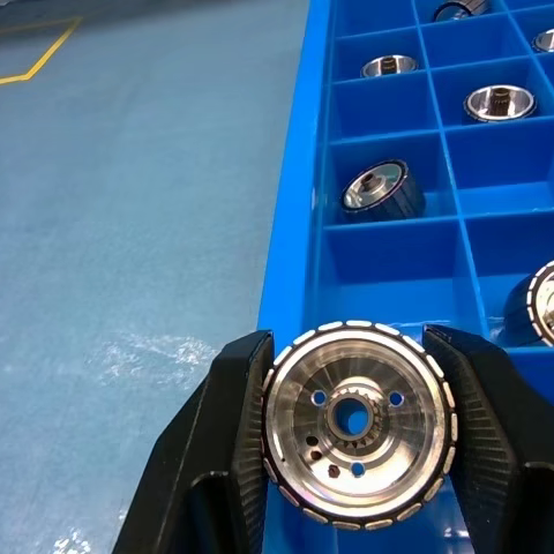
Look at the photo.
Let's figure out how wide the metal roller at (326, 418) is. I need it in millimeters.
Answer: 35
Depth of the metal roller at (326, 418) from the viewer in millimeters?
Answer: 90
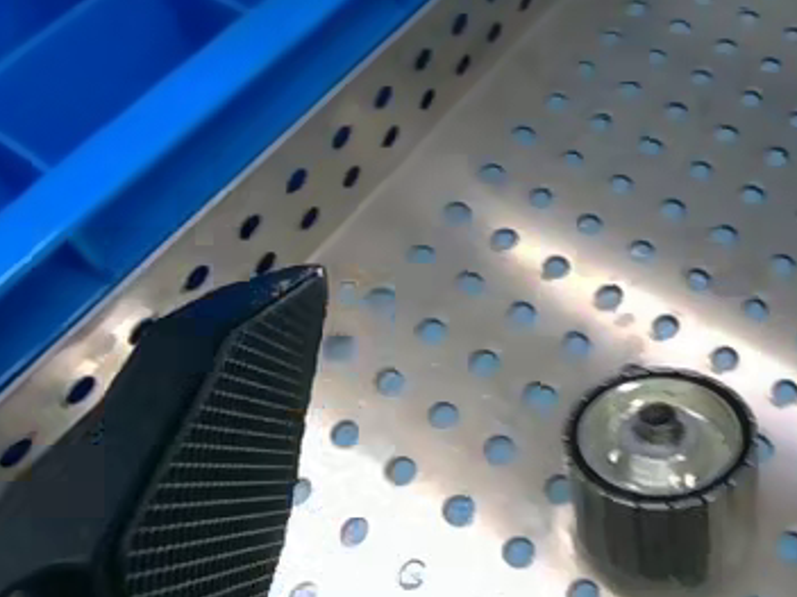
Depth of the metal roller at (664, 439) from the viewer in millimeters?
Answer: 190
